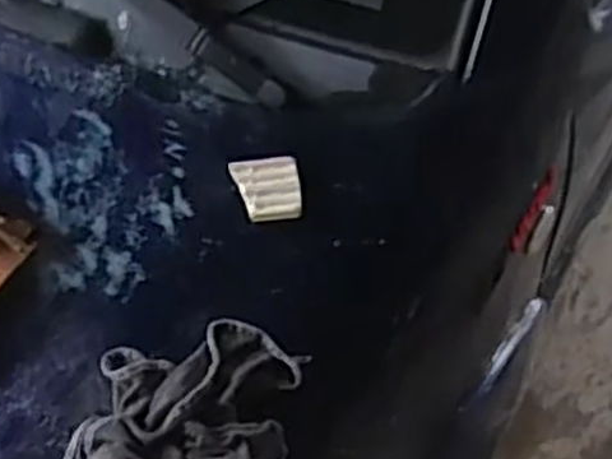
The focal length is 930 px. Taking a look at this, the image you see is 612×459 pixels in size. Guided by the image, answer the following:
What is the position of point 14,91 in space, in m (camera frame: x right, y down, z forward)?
(-0.273, -0.128, 0.873)

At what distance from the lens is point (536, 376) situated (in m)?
2.246

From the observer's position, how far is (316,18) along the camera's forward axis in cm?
91.0

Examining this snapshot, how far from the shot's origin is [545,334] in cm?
229.7

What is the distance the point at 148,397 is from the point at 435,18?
43.9cm

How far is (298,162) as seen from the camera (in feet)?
2.706

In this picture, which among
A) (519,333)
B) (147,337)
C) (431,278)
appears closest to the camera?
(147,337)

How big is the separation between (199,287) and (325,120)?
0.645 feet

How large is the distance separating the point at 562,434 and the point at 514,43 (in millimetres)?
1450

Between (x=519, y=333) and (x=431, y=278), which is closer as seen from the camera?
(x=431, y=278)

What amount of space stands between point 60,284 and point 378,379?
0.977 feet

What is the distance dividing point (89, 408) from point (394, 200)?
12.60 inches

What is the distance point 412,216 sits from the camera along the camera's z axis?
2.782 feet

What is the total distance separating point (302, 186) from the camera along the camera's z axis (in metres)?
0.809

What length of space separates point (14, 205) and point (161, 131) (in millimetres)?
147

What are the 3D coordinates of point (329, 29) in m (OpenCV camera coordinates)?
(0.021, -0.186, 0.908)

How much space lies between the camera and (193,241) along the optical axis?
0.803 metres

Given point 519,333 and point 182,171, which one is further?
point 519,333

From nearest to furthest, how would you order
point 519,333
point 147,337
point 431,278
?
point 147,337, point 431,278, point 519,333

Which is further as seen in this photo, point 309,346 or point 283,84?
point 283,84

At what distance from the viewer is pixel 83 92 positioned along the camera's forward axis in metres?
0.868

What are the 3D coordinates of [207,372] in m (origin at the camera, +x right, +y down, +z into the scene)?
(-0.080, 0.116, 0.741)

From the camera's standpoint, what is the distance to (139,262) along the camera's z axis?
31.41 inches
